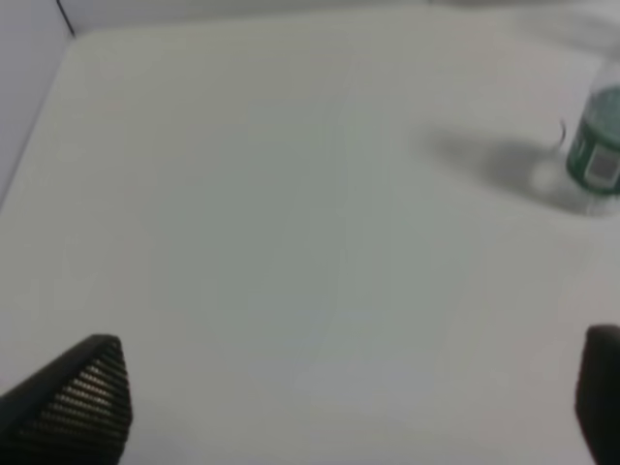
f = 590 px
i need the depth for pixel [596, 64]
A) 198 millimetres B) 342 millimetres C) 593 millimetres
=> C) 593 millimetres
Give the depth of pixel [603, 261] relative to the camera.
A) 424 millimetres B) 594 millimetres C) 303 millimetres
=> A) 424 millimetres
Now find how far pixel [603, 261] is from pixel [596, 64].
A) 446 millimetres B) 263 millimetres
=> B) 263 millimetres
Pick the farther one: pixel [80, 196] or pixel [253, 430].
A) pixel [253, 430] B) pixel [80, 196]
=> B) pixel [80, 196]
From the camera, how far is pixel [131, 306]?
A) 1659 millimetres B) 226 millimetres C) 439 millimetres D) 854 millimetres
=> C) 439 millimetres
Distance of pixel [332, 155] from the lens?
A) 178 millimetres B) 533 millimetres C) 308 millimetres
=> B) 533 millimetres
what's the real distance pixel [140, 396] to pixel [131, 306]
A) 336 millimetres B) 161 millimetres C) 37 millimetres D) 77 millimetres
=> D) 77 millimetres
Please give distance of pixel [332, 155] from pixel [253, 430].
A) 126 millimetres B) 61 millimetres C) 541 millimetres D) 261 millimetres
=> D) 261 millimetres
